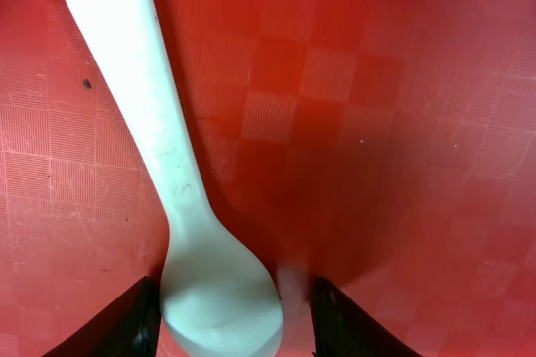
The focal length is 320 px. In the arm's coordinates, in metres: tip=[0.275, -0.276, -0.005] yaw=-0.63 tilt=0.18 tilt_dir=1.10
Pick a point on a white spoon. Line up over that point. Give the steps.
White spoon: at (221, 312)
Going straight down, the gripper lands at: (233, 293)
Error right in the image ≈ -0.002 m
Error up in the image ≈ -0.002 m
Image right, in the arm's axes = (cos(yaw), sin(yaw)) = (cos(-0.63), sin(-0.63)) = (0.808, -0.589)
Image up, in the arm's axes = (-sin(yaw), cos(yaw)) = (0.589, 0.808)
Move = error right × image right + error up × image up = -0.002 × (0.808, -0.589) + (-0.002) × (0.589, 0.808) = (-0.003, 0.000) m
Goal = tip + move = (0.275, -0.276) + (-0.003, 0.000) = (0.272, -0.276) m
Distance to move = √((-0.003)² + 0.000²) = 0.003 m
Lined up already (within 0.02 m)? 0.003 < 0.02, so yes
